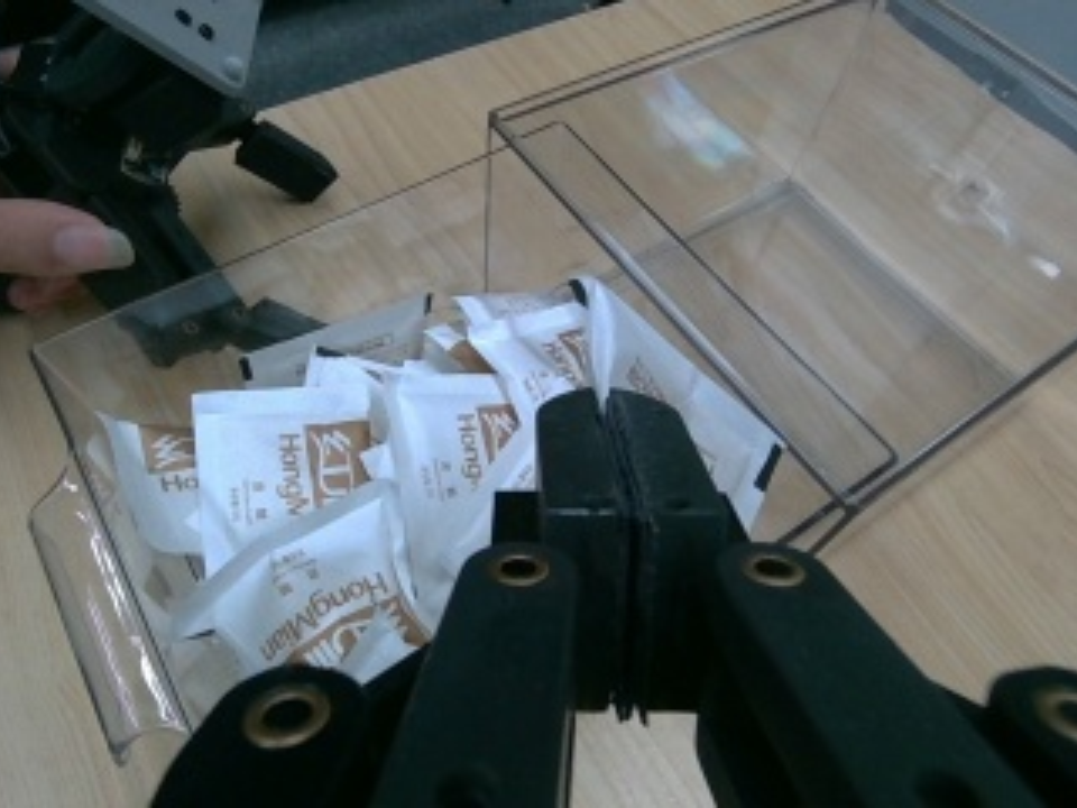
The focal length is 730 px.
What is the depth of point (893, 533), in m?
0.281
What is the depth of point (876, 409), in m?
0.311
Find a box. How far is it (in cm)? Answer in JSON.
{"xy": [873, 213], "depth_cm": 35.2}
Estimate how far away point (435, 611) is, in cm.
19.0
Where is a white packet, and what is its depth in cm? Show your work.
Pixel: (284, 439)
Endpoints: (201, 483), (366, 472)
Size in pixels = √((366 − 201)² + (483 − 472)²) = 165 px
Physical size ≈ 4.4 cm
Depth = focal length × physical size / size in pixels = 730 × 4.4 / 165 = 19.5 cm
